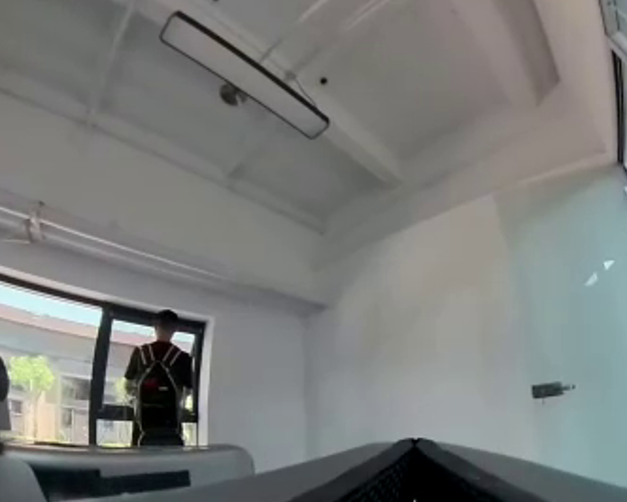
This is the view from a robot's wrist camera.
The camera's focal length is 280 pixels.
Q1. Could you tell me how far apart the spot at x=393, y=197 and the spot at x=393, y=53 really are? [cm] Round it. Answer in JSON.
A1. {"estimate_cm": 136}

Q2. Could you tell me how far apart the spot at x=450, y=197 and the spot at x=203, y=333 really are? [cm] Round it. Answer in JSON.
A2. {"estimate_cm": 264}

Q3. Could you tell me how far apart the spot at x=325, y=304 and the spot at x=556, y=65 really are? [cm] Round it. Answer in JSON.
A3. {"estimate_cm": 321}

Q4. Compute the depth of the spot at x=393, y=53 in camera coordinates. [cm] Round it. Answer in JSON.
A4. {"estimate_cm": 208}

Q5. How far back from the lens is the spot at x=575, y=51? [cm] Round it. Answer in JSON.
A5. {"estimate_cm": 117}

